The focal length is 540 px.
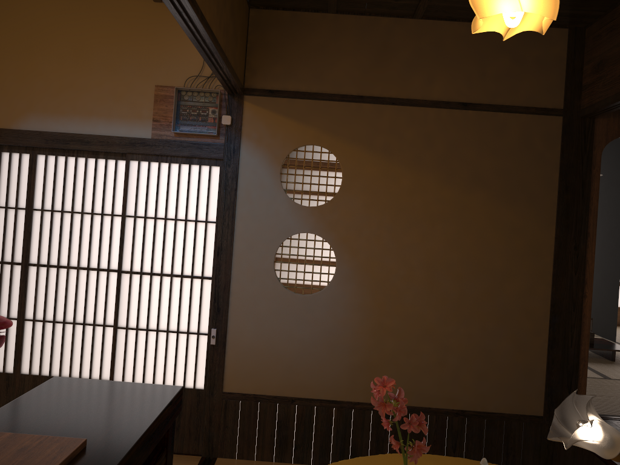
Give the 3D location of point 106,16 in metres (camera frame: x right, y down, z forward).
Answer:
(-1.38, -1.36, 3.65)

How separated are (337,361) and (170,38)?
245cm

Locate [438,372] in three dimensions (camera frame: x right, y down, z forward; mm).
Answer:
(859, 1036, 3584)

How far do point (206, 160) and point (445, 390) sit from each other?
2.23 meters

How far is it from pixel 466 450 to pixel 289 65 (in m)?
2.84

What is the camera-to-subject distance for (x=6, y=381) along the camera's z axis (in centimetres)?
368

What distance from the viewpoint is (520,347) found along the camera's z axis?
358 centimetres

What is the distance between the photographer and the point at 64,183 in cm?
369

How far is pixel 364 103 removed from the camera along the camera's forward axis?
3.61m

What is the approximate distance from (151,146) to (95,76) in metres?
0.62

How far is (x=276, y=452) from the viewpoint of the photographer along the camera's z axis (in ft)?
11.8

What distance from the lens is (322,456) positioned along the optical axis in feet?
11.8

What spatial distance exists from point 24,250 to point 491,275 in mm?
3182

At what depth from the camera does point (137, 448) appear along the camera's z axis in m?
1.51

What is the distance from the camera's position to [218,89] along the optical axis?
3.57 meters

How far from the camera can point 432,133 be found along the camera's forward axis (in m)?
3.60

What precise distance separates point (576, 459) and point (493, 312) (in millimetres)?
992

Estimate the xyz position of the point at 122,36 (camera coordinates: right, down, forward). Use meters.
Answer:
(-1.28, -1.22, 3.64)
